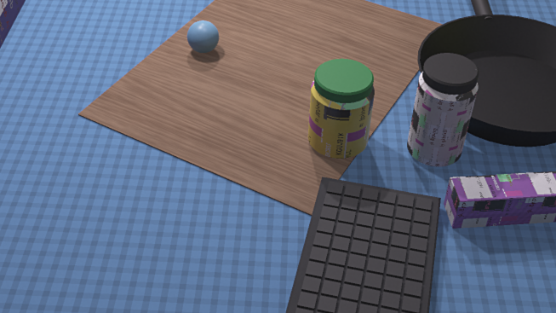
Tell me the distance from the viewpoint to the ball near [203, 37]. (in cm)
The camera's distance to the ball near [203, 37] comes out to 100.2 cm.

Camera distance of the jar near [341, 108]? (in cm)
The estimated depth of the jar near [341, 108] from the camera is 83.0 cm.

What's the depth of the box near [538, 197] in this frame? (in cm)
The distance from the camera to the box near [538, 197] is 79.5 cm.

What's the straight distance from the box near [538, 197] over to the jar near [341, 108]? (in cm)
The estimated distance from the jar near [341, 108] to the box near [538, 197] is 22.4 cm.

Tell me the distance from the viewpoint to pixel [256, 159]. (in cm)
The depth at pixel [256, 159] is 88.3 cm.

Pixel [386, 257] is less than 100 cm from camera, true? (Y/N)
Y

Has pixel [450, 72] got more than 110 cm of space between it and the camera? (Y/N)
N

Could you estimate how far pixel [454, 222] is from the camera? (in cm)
Seen from the camera, pixel [454, 222] lies at a depth of 80.8 cm.

